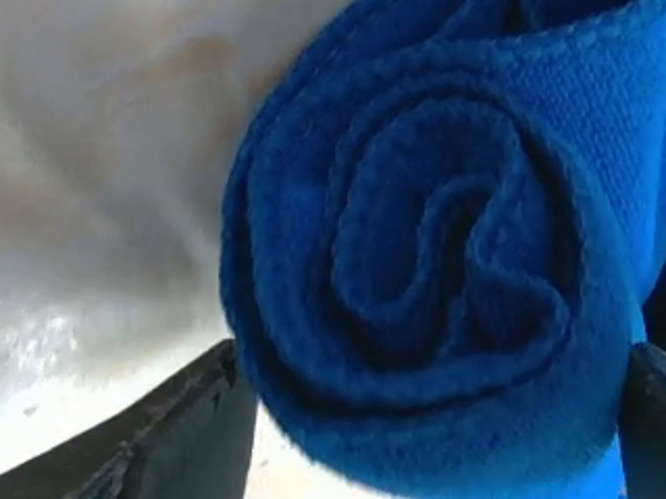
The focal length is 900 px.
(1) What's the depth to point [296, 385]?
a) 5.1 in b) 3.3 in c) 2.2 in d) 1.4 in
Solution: a)
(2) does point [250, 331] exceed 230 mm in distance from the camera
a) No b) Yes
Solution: a)
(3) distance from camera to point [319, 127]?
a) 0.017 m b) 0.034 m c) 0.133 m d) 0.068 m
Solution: c)
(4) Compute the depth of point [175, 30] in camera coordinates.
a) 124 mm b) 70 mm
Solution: a)
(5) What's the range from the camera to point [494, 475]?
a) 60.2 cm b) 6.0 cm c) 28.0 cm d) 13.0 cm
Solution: d)
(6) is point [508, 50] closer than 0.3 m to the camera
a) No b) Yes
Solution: b)
